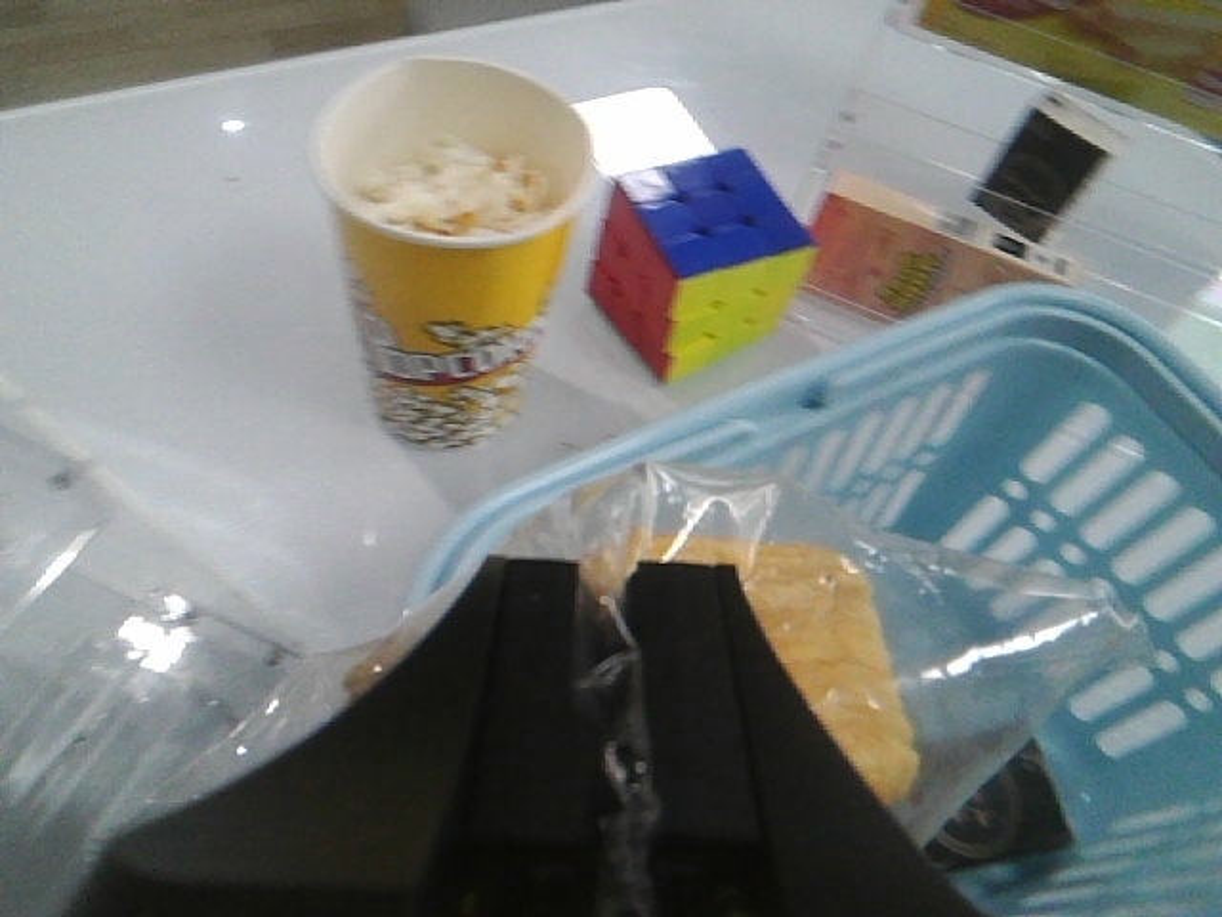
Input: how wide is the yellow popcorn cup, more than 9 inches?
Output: nope
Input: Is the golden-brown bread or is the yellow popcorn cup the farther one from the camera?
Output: the yellow popcorn cup
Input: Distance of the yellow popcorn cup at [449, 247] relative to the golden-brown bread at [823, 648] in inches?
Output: 10.5 inches
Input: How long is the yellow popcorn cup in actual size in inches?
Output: 7.2 inches
